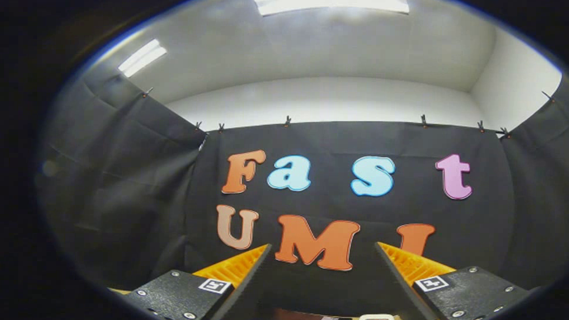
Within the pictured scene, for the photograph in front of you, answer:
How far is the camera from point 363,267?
0.629m

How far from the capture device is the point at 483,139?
2.130 feet

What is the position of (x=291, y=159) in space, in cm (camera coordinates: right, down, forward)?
(3.6, -0.6, 100.5)

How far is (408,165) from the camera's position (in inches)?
29.88

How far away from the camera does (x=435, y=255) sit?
525 mm

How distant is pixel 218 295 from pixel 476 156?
3.840ft

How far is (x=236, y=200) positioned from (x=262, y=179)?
202mm

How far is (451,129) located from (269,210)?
1.108 meters

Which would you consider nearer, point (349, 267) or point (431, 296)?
point (431, 296)

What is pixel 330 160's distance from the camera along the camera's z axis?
91.3 cm

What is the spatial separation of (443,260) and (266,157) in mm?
1078

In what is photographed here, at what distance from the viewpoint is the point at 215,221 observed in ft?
3.504

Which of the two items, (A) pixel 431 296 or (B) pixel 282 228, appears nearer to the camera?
(A) pixel 431 296

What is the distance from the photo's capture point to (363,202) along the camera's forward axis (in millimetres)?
761

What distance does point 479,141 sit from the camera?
0.659m

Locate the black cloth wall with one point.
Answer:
[119,196]

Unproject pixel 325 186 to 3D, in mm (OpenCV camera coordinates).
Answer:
(185, 137, 863)

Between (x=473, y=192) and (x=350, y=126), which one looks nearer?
(x=473, y=192)
